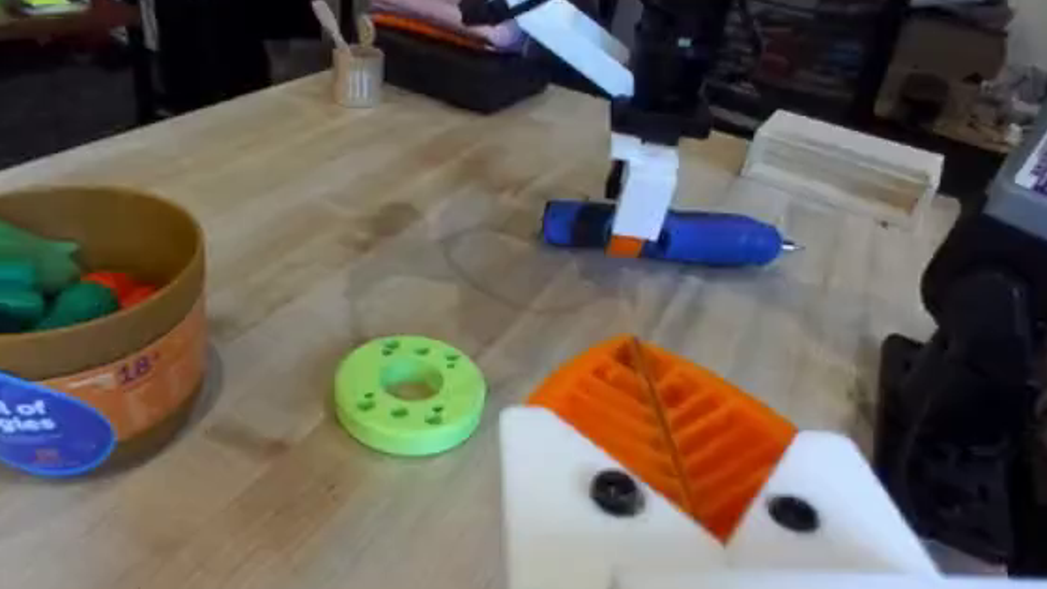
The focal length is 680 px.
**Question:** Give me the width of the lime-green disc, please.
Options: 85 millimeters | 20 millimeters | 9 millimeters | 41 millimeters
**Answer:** 85 millimeters

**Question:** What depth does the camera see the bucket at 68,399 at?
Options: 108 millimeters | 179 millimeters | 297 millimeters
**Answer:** 297 millimeters

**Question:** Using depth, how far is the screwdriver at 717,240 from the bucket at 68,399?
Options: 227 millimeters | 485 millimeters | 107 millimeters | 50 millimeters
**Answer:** 485 millimeters

